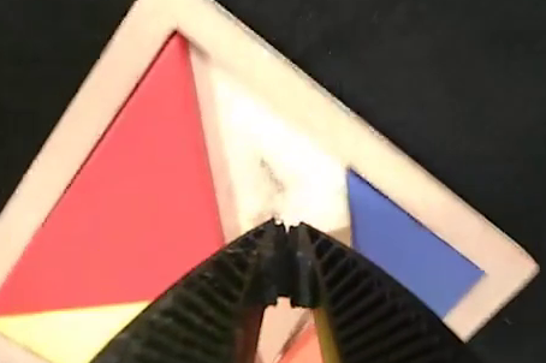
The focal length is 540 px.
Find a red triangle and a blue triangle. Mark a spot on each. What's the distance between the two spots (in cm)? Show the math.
Red triangle: at (134, 221), depth ≈ 14.2 cm
Blue triangle: at (387, 234), depth ≈ 14.6 cm
Difference across the image ≈ 6.6 cm
Depth difference = 14.6 − 14.2 = 0.4 cm
Straight-line distance = √(difference across the image² + depth difference²) = √(6.6² + 0.4²) = 6.6 cm
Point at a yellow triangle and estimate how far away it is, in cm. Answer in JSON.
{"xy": [67, 337], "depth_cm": 15.5}
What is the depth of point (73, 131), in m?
0.13
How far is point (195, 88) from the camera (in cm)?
13.3
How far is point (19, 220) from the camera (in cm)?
14.2
